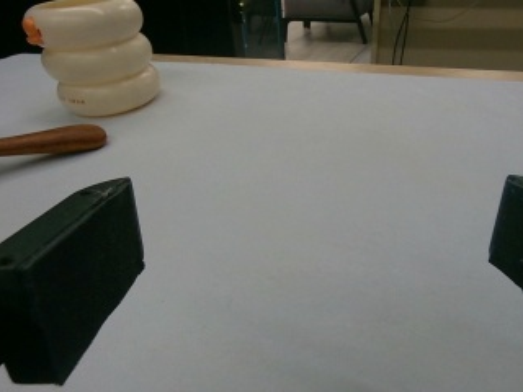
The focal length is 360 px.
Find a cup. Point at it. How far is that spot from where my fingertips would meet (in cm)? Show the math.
Where the fingertips would meet: pixel (318, 216), depth ~ 11.2 cm
Cup: pixel (100, 54), depth ~ 32.7 cm
Forward = object depth - fingertip depth = 32.7 - 11.2 = 21.5 cm
Right of the fingertips ~ -18.4 cm
Down from the fingertips ~ -13.7 cm
Straight-line distance = sqrt(forward**2 + right**2 + down**2) = sqrt(21.5**2 + (-18.4)**2 + (-13.7)**2) = 31.4 cm
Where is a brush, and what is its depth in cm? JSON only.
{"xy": [26, 142], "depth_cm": 27.7}
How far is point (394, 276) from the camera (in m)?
0.171
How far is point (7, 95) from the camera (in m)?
0.440
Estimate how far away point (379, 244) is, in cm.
18.9
